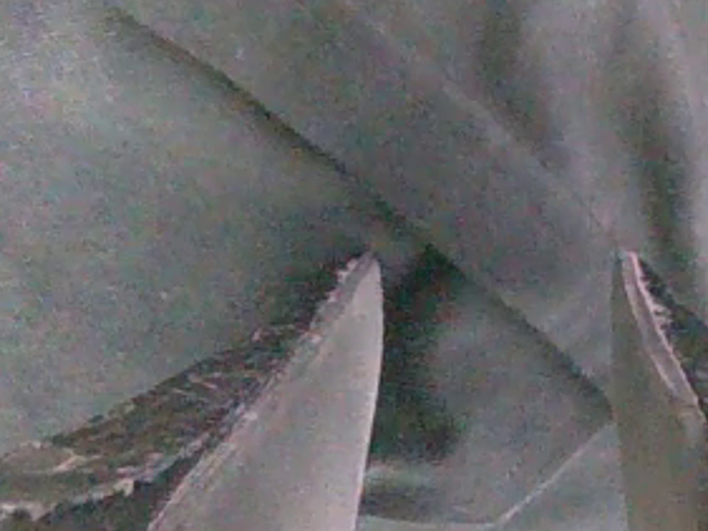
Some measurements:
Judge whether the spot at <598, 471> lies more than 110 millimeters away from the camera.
yep

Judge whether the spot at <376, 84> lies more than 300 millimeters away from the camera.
nope

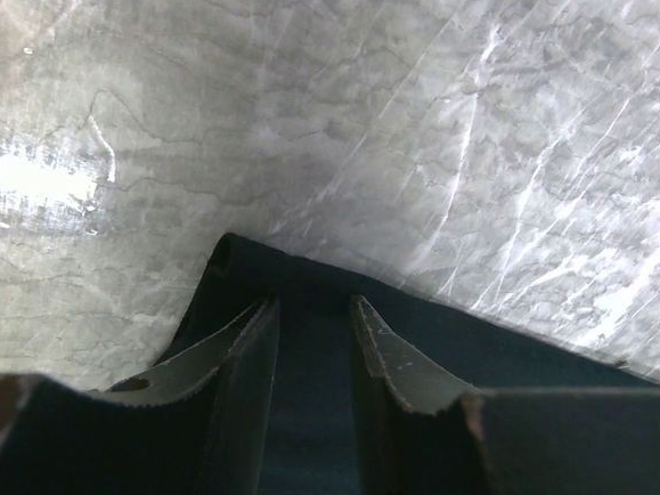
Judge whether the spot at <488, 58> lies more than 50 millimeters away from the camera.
yep

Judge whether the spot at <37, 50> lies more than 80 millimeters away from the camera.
yep

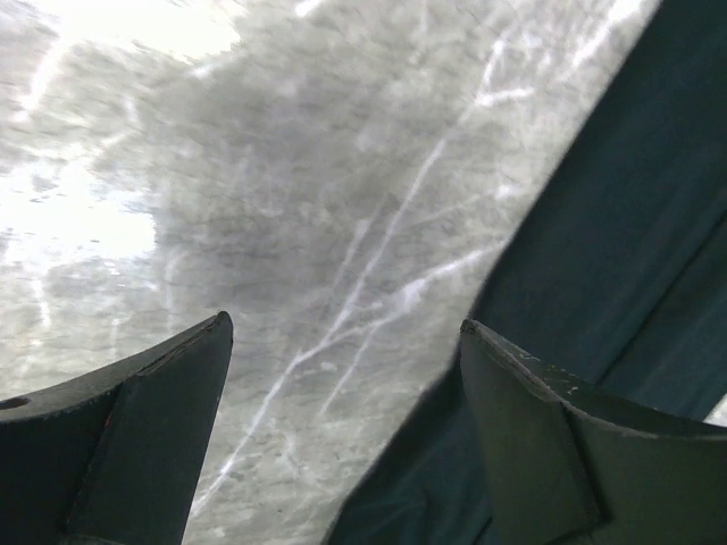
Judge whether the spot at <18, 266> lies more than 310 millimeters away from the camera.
nope

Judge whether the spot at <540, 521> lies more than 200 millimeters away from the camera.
nope

